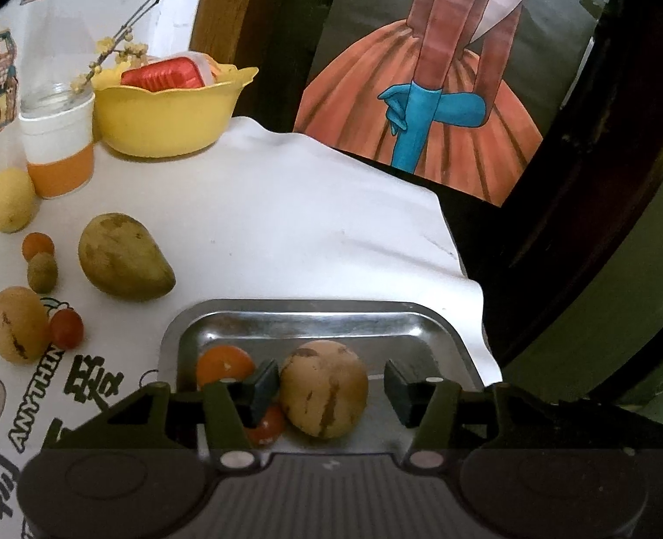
Input: Find a streaked tan round fruit and give the pixel.
Output: (323, 389)
Input: How far is the surface at (88, 405) from me, looking through this camera (millimeters)?
Output: I'd estimate 130 mm.
Input: Depth to the yellow bowl, please. Measure in millimeters.
Output: Its depth is about 266 mm.
Input: depth of the brown-green mango
Measure in millimeters.
Output: Close to 163 mm.
